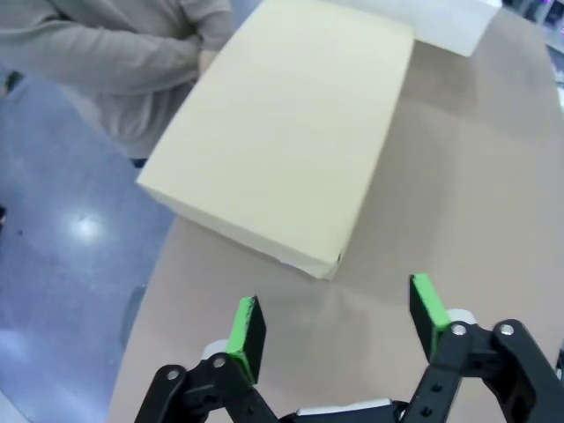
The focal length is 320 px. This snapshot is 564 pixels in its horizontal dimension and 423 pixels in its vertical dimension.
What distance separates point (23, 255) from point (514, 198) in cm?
219.0

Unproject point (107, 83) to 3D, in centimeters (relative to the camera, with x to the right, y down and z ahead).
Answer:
(-26.8, -20.3, 40.7)

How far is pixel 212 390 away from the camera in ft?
0.289

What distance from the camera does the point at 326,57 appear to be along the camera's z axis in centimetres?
34.2

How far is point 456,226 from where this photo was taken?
39.1 cm

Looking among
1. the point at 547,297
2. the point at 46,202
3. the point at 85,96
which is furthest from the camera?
the point at 46,202

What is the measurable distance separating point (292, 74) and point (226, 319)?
302 mm

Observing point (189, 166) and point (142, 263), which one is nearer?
point (189, 166)

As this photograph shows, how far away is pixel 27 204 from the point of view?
1.544m

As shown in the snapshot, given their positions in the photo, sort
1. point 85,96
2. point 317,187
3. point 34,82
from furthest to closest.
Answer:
point 34,82
point 85,96
point 317,187

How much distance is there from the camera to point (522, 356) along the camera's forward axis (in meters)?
0.077

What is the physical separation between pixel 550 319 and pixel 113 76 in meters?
0.743

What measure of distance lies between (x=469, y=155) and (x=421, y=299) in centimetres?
39.3

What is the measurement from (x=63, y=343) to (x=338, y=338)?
62.52 inches

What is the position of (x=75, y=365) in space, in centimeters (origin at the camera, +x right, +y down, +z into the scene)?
(-104.3, 74.5, 123.9)

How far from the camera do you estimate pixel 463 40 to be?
1.474 ft

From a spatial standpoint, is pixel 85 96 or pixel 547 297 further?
pixel 85 96

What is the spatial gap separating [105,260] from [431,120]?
4.886 feet

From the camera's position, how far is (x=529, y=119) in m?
0.433

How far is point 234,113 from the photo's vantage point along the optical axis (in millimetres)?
325

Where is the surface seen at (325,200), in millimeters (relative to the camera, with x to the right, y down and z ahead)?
(38, -15, 290)

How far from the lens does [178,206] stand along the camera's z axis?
32.0 cm

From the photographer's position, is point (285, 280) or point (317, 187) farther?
point (285, 280)
